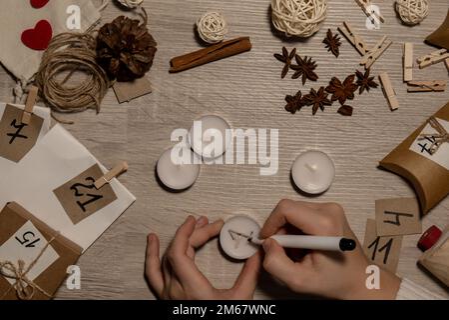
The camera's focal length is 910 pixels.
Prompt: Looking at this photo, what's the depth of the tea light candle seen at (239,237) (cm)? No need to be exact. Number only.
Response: 84

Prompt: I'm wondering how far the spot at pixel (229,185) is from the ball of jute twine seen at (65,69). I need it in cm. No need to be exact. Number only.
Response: 19

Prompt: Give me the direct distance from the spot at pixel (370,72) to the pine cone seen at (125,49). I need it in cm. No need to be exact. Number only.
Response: 23

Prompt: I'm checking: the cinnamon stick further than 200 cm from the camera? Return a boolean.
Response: false

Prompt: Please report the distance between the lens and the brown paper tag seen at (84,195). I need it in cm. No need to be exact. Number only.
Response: 84

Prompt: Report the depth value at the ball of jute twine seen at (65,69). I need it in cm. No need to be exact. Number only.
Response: 84

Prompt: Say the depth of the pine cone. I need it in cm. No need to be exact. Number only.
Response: 81

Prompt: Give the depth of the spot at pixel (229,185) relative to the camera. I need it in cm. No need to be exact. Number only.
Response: 85

